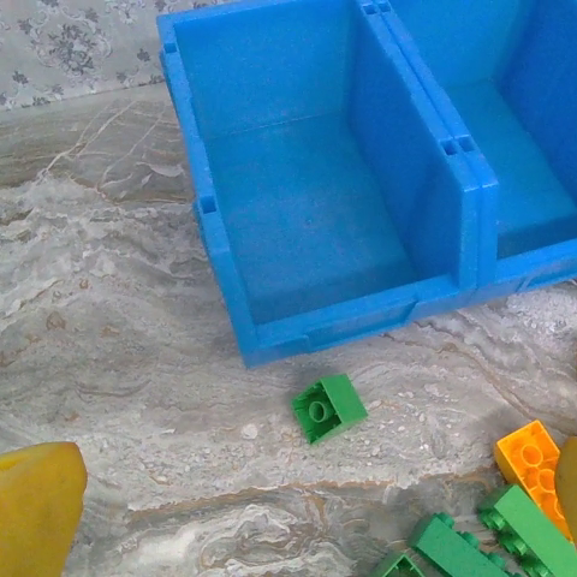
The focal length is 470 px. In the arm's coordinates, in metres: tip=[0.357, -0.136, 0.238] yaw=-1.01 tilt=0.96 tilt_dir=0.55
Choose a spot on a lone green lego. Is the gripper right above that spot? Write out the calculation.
Lone green lego: at (328, 408)
Spot straight below the gripper: (314, 525)
Error right in the picture ≈ 0.009 m
Error up in the picture ≈ 0.064 m
Picture right, in the arm's axes = (cos(yaw), sin(yaw)) = (cos(-1.01), sin(-1.01)) = (0.532, -0.847)
Picture up, in the arm's axes = (-sin(yaw), cos(yaw)) = (0.847, 0.532)
Move = error right * picture right + error up * picture up = 0.009 * (0.532, -0.847) + 0.064 * (0.847, 0.532) = (0.059, 0.026) m
Goal = tip + move = (0.357, -0.136) + (0.059, 0.026) = (0.416, -0.110) m
Distance to move = sqrt(0.059^2 + 0.026^2) = 0.064 m
Lined up (within 0.02 m)? 0.064 >= 0.02, so no
